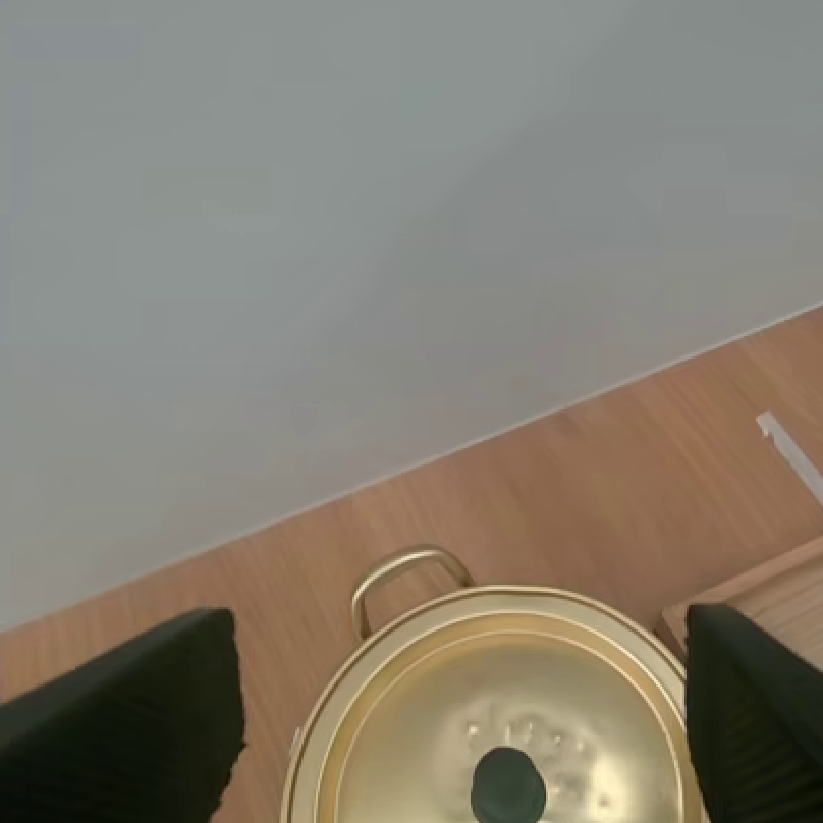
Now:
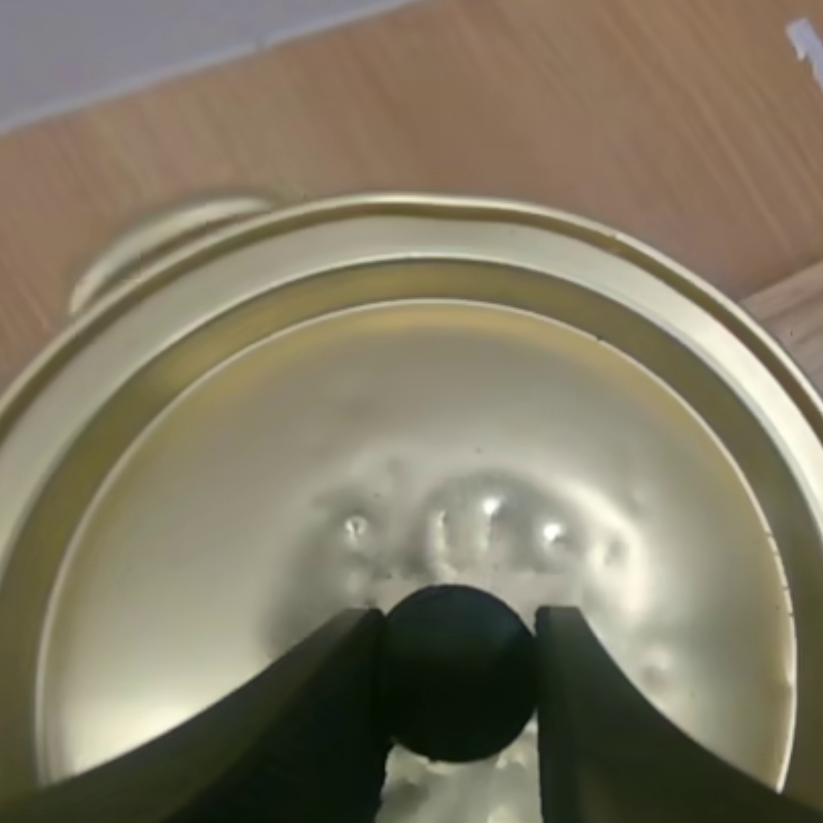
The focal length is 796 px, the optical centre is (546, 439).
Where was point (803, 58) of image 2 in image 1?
[767, 434]
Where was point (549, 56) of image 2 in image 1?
[603, 447]
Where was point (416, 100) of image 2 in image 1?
[525, 479]
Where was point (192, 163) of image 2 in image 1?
[403, 520]
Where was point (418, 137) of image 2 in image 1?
[525, 499]
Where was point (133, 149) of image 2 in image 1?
[374, 514]
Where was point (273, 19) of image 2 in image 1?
[450, 440]
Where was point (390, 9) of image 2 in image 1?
[512, 429]
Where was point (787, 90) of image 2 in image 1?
[756, 455]
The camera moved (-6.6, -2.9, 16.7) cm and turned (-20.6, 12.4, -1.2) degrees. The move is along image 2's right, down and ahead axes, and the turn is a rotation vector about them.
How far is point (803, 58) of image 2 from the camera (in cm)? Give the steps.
In image 1: (767, 434)
Lens distortion: small
Without the rotation = (767, 434) rotated by (20.6, -12.4, 1.2) degrees = (599, 142)
Shift in x = 599 − 803 = -204 px
Pixels from centre = 599 − 546 = 53 px
Depth = (focal length × move right − pixels from centre × move ahead) / shift = (796 × (-6.6) − 53 × 16.7) / (-204) = (-5253.6 − 885.1) / (-204) = -6138.7 / (-204) = 30.1 cm
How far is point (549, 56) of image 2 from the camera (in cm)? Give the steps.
In image 1: (603, 447)
Lens distortion: small
Without the rotation = (603, 447) rotated by (20.6, -12.4, 1.2) degrees = (429, 146)
Shift in x = 429 − 549 = -120 px
Pixels from centre = 429 − 546 = -117 px
Depth = (focal length × move right − pixels from centre × move ahead) / shift = (796 × (-6.6) − (-117) × 16.7) / (-120) = (-5253.6 − (-1953.9)) / (-120) = -3299.7 / (-120) = 27.5 cm
